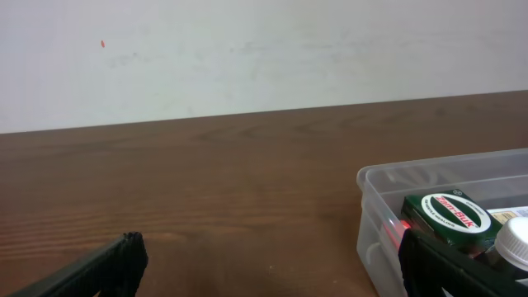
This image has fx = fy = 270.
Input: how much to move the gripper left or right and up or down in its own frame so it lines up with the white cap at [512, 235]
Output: right by 0.151m, down by 0.047m
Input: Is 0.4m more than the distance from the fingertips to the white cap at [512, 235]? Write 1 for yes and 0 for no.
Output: 1
